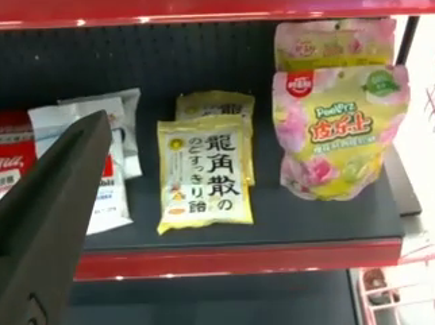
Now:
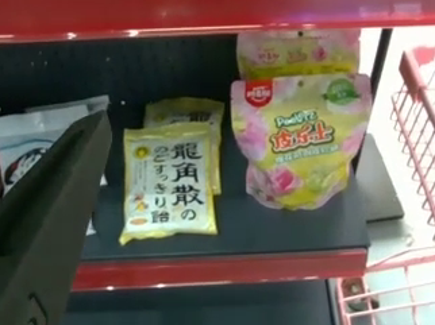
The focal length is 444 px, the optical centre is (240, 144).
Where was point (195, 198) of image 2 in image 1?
[230, 189]
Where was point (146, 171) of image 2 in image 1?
[182, 162]
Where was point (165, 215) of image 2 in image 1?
[202, 205]
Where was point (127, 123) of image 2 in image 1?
[159, 115]
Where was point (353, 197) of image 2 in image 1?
[385, 189]
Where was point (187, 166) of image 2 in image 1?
[221, 157]
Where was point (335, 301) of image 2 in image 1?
[357, 294]
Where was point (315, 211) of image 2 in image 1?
[348, 201]
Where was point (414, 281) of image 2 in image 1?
[434, 275]
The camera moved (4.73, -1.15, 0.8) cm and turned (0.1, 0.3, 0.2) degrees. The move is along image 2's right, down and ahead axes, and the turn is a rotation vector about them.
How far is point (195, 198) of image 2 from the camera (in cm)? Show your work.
Match in image 1: (230, 189)
Lens distortion: small
With the camera's turn undone = (230, 189) rotated by (-0.1, -0.3, -0.2) degrees = (228, 190)
Shift in x = 228 - 195 = 33 px
Pixels from centre = 228 - 240 = -12 px
Depth = (focal length × move right - pixels from centre × move ahead) / shift = (444 × 4.73 - (-12) × 0.8) / 33 = (2100.12 - (-9.6)) / 33 = 2109.72 / 33 = 63.9 cm
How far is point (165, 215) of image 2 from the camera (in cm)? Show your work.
Match in image 1: (202, 205)
Lens distortion: small
With the camera's turn undone = (202, 205) rotated by (-0.1, -0.3, -0.2) degrees = (200, 206)
Shift in x = 200 - 165 = 35 px
Pixels from centre = 200 - 240 = -40 px
Depth = (focal length × move right - pixels from centre × move ahead) / shift = (444 × 4.73 - (-40) × 0.8) / 35 = (2100.12 - (-32)) / 35 = 2132.12 / 35 = 60.9 cm
